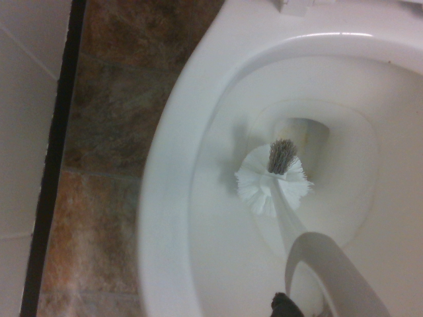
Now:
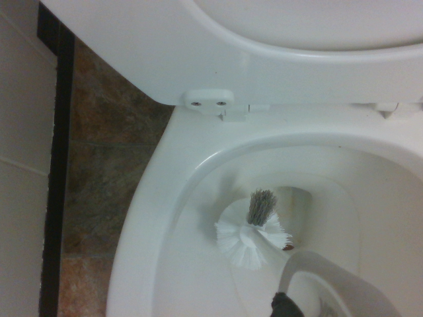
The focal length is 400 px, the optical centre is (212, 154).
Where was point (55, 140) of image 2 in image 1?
[67, 47]
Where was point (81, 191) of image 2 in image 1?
[86, 108]
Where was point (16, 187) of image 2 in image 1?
[30, 80]
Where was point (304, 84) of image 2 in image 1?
out of view
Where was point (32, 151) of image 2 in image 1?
[46, 49]
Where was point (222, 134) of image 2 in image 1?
[277, 25]
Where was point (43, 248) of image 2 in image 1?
[45, 154]
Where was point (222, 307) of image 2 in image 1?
[235, 217]
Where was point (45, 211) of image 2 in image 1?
[51, 117]
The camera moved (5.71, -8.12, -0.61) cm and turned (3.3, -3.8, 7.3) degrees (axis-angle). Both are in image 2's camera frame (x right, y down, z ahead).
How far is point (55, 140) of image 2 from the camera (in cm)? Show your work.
In image 1: (67, 47)
Lens distortion: small
Corrected for the turn = (67, 47) rotated by (-3.3, 3.8, -7.3) degrees = (87, 90)
Disparity in y = 90 - 140 = -50 px
Pixels from centre = 90 - 154 = -64 px
Depth = (focal length * move down - pixels from centre * move ahead) / disparity = (400 * (-8.12) - (-64) * (-0.61)) / (-50) = (-3248 - 39.04) / (-50) = -3287.04 / (-50) = 65.7 cm
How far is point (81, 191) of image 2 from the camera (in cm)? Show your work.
In image 1: (86, 108)
Lens distortion: small
Corrected for the turn = (86, 108) rotated by (-3.3, 3.8, -7.3) degrees = (112, 146)
Disparity in y = 146 - 191 = -45 px
Pixels from centre = 146 - 154 = -8 px
Depth = (focal length * move down - pixels from centre * move ahead) / disparity = (400 * (-8.12) - (-8) * (-0.61)) / (-45) = (-3248 - 4.88) / (-45) = -3252.88 / (-45) = 72.3 cm
